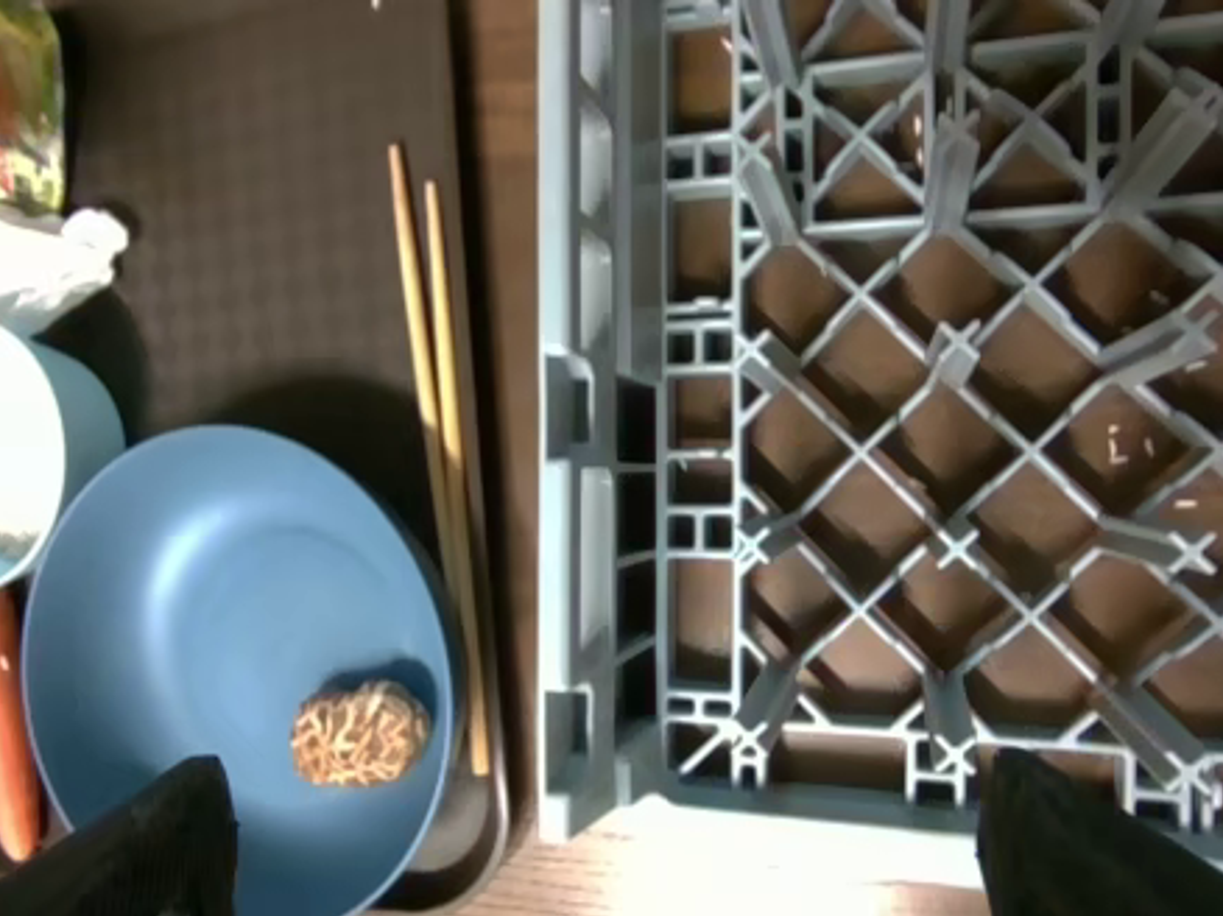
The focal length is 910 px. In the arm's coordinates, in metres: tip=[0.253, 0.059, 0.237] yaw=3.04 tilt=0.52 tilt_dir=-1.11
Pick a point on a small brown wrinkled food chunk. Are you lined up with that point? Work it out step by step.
Small brown wrinkled food chunk: pixel (358, 738)
Spot straight below the gripper: (814, 599)
Gap right in the image ≈ -0.174 m
Gap up in the image ≈ -0.061 m
Image right, in the arm's axes = (cos(yaw), sin(yaw)) = (cos(3.04), sin(3.04)) = (-0.995, 0.101)
Image up, in the arm's axes = (-sin(yaw), cos(yaw)) = (-0.101, -0.995)
Move = gap right × image right + gap up × image up = -0.174 × (-0.995, 0.101) + (-0.061) × (-0.101, -0.995) = (0.179, 0.043) m
Goal = tip + move = (0.253, 0.059) + (0.179, 0.043) = (0.432, 0.102) m
Length of the move = √(0.179² + 0.043²) = 0.184 m
Lined up (within 0.02 m)? 0.184 ≥ 0.02, so no
